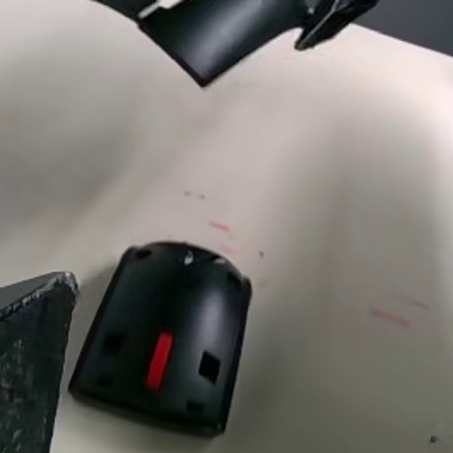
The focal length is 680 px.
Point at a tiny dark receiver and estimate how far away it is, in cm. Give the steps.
Pixel: (158, 364)
Edge pixels: (95, 315), (239, 353)
Size in pixels = √((239 − 95)² + (353 − 315)²) = 149 px
Actual size ≈ 5.8 cm
Distance = focal length × actual size ÷ size in pixels = 680 × 5.8 ÷ 149 = 26.5 cm
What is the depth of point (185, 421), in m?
0.238
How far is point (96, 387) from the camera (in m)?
0.240
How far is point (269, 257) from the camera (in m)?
0.341
